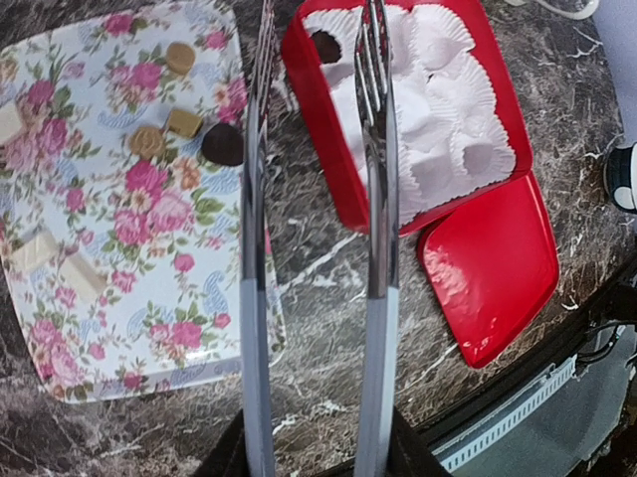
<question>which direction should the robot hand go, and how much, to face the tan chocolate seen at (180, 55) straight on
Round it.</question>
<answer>left 0.10 m and up 0.12 m</answer>
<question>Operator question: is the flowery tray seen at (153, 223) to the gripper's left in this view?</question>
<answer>yep</answer>
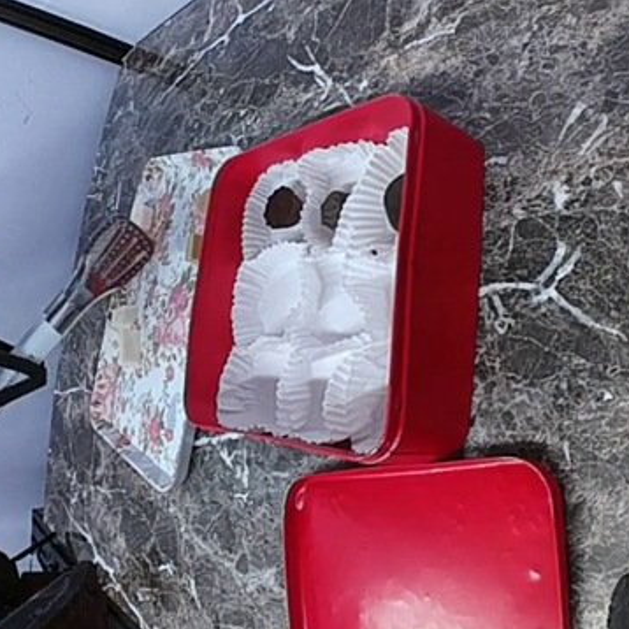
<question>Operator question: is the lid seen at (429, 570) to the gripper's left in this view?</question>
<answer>nope</answer>
